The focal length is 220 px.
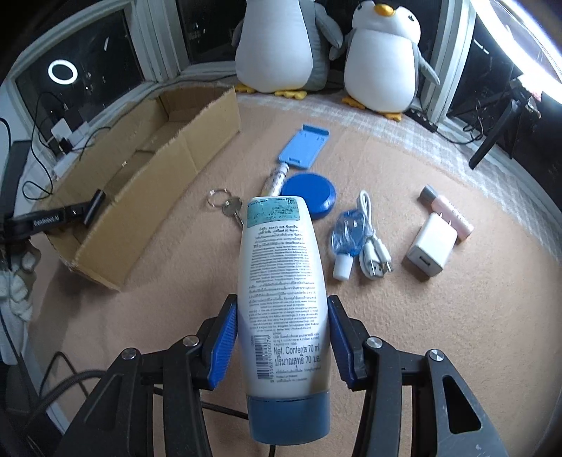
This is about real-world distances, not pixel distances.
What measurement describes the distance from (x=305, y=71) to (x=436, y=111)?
24.3 centimetres

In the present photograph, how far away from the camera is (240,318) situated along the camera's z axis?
101 mm

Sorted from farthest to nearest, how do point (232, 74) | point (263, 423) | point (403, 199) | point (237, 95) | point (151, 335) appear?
point (232, 74), point (237, 95), point (403, 199), point (151, 335), point (263, 423)

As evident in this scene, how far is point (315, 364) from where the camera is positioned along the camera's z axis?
8.7 centimetres

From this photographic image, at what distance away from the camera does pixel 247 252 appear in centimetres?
11.3

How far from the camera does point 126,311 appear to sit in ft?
0.500

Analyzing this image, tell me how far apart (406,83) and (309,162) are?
0.216 meters

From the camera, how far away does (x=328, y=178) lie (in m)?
0.211

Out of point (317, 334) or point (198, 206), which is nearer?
point (317, 334)

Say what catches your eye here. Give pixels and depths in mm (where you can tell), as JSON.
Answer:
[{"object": "ring", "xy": [230, 206]}, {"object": "white lotion tube", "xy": [281, 292], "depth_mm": 100}]

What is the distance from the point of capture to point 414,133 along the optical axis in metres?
0.262

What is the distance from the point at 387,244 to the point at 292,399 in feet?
0.483

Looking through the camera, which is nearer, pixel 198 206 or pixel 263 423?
pixel 263 423

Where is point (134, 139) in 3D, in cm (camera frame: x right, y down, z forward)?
(-22.6, -16.0, 24.6)

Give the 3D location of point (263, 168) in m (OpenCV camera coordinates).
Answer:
(-0.020, -0.080, 0.221)

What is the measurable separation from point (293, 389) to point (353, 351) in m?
0.034

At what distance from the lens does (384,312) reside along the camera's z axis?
14.8 cm

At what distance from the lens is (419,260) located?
156 millimetres
